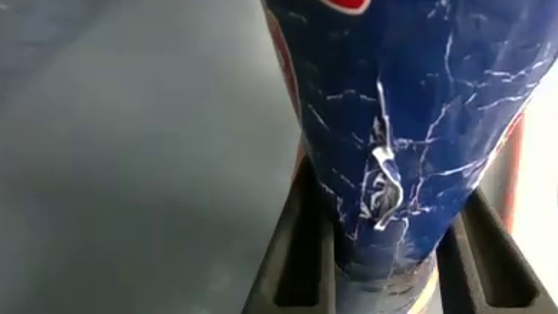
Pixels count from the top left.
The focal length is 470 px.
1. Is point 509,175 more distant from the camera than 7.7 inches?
yep
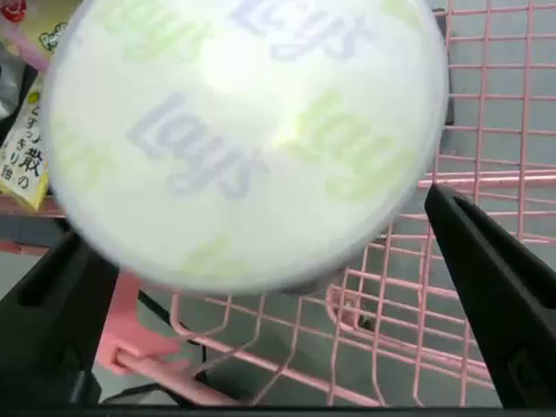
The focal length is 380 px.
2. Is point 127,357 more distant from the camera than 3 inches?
yep
